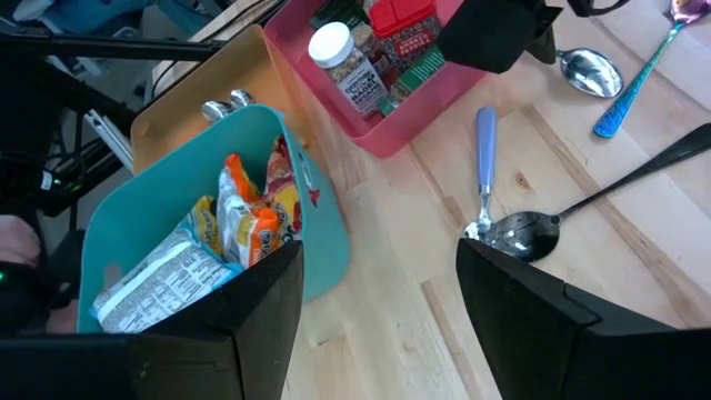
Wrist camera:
1. how far from the dark handle near column 692, row 145 are the gripper tips right now
Round it. Answer in a sentence.
The fingertips are 32 centimeters from the dark handle near column 692, row 145.
2. how far sideways is the teal bin near column 144, row 209 from the tool tip
Round it. Tell me briefly.
Approximately 26 centimeters left.
3. The blue handle near column 487, row 117: lateral and vertical shift needed to align the TCP? Round it. Answer in a sentence.
Go 12 centimeters right and 0 centimeters up.
4. how much further does the gripper need to advance to be level with the pink bin near column 379, row 133
Round it. Answer in a sentence.
The pink bin near column 379, row 133 is 27 centimeters ahead.
5. Check whether the end effector's approach axis comes within 3 centimeters of the pink bin near column 379, row 133.
yep
6. What advance is still needed to bring the fingertips level with the blue handle near column 487, row 117? Round it. Tell me briefly.
About 27 centimeters along the axis.
7. Ignoring left-right and up-down, how far ahead of the fingers along the approach axis is the teal bin near column 144, row 209? Round it. Tell me briefly.
30 centimeters more.
